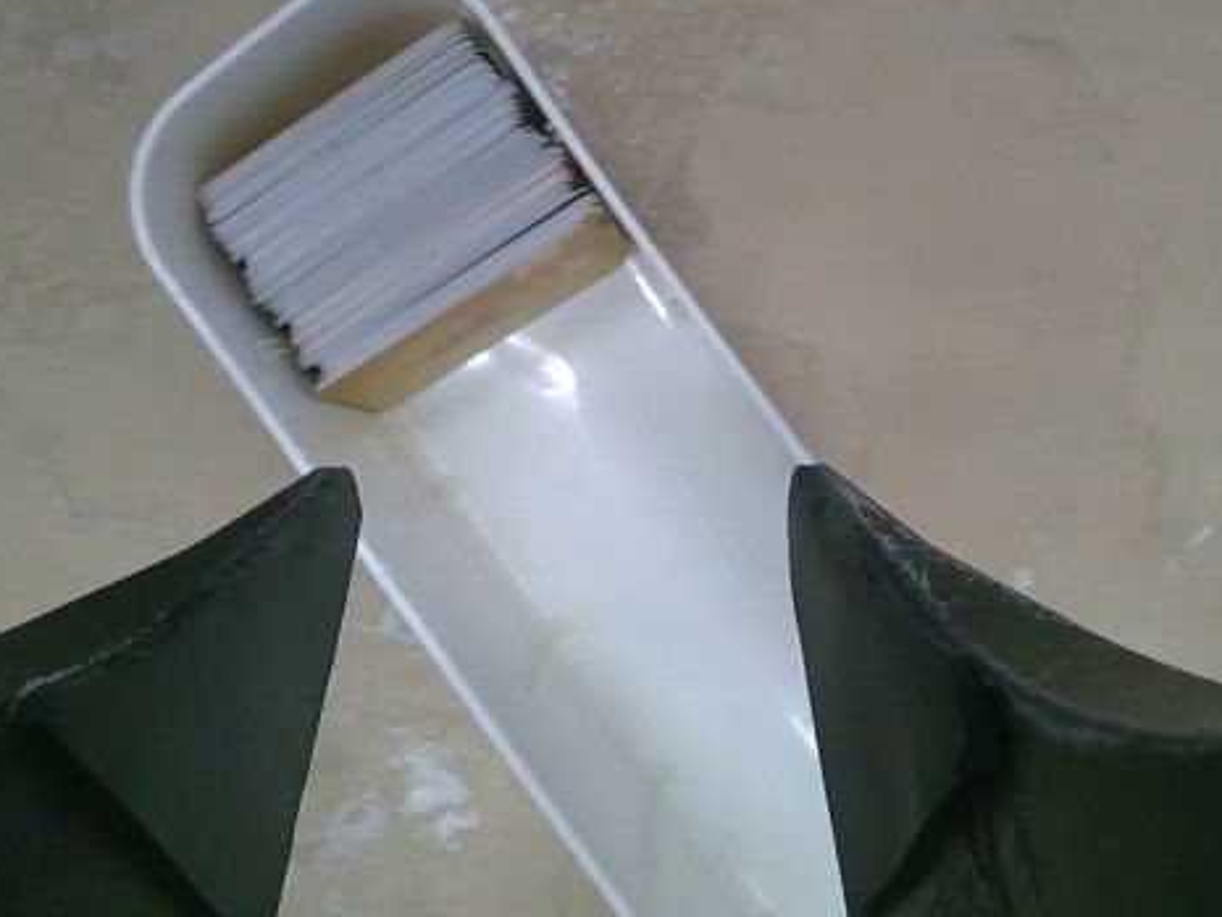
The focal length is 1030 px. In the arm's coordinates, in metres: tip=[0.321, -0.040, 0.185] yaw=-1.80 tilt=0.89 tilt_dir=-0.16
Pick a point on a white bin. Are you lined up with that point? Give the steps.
White bin: pixel (576, 503)
Spot straight below the gripper: (641, 429)
Offset right in the picture ≈ -0.020 m
Offset up in the picture ≈ -0.022 m
Picture right, in the arm's axes = (cos(yaw), sin(yaw)) = (cos(-1.80), sin(-1.80)) = (-0.227, -0.974)
Picture up, in the arm's axes = (-sin(yaw), cos(yaw)) = (0.974, -0.227)
Move = offset right · picture right + offset up · picture up = -0.020 · (-0.227, -0.974) + (-0.022) · (0.974, -0.227) = (-0.017, 0.024) m
Goal = tip + move = (0.321, -0.040) + (-0.017, 0.024) = (0.304, -0.016) m
Distance to move = √((-0.017)² + 0.024²) = 0.029 m
Lined up (within 0.02 m)? 0.029 ≥ 0.02, so no
